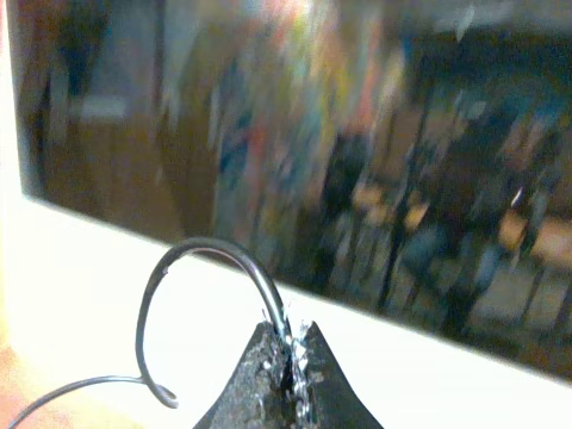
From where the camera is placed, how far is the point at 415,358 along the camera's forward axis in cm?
55.9

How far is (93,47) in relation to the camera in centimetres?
88.6

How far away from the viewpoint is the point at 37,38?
0.890 m

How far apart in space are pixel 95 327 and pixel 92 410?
18.3 cm

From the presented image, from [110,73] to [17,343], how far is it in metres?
0.743

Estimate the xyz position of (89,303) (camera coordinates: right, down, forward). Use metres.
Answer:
(-0.432, 0.196, 0.842)

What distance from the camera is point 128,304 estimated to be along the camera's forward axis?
0.791 m

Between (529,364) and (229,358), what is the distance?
0.499 m

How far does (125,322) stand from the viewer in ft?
2.639

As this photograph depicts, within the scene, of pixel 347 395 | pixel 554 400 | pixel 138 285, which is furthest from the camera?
pixel 138 285

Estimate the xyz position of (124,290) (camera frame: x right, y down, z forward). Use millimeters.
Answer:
(-331, 155, 787)

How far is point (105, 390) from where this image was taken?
88.5 centimetres

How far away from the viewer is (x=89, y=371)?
2.939 ft

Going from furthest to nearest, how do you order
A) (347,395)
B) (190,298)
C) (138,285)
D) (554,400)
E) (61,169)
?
(61,169), (138,285), (190,298), (554,400), (347,395)

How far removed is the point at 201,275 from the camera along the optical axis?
2.307 ft

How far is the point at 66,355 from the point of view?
0.924 meters

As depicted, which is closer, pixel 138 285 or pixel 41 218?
pixel 138 285

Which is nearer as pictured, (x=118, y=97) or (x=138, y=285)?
(x=138, y=285)

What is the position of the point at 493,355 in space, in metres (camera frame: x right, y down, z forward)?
(0.299, 0.203, 0.558)

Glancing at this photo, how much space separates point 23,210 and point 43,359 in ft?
1.274

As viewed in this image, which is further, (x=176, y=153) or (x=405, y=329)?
(x=176, y=153)

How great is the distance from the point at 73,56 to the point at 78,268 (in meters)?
0.504

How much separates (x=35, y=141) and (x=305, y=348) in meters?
1.075
